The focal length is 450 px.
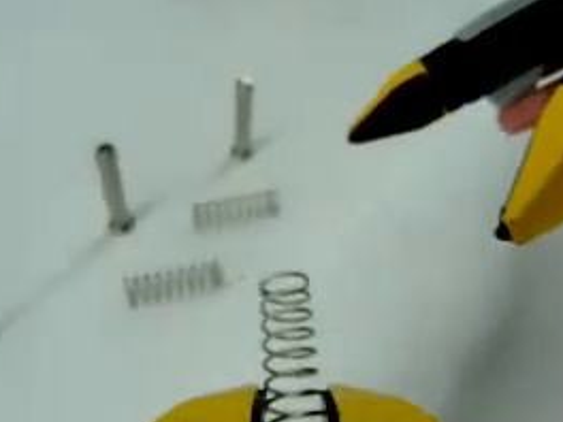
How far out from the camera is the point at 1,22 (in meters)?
0.459

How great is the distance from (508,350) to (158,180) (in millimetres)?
240

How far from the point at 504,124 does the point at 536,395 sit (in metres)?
0.145

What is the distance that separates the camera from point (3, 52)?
0.405 meters

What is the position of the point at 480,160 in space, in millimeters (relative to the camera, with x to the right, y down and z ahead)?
(161, -38, 339)

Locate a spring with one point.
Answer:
(286, 333)

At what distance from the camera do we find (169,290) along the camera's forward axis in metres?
0.232

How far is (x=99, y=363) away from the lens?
0.200 meters

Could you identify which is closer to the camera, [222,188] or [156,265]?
[156,265]

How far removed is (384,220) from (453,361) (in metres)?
0.102

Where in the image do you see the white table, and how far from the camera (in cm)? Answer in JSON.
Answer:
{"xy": [20, 18], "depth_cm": 46.9}

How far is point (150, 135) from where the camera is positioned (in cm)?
32.4

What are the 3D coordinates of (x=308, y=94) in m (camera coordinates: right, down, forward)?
(0.023, -0.100, 0.383)

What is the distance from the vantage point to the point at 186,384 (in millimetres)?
199

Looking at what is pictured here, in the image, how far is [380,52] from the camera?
0.460m

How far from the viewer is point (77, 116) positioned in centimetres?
33.4

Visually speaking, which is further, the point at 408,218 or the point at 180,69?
the point at 180,69

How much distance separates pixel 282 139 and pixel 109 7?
0.335 m

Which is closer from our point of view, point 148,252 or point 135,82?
point 148,252
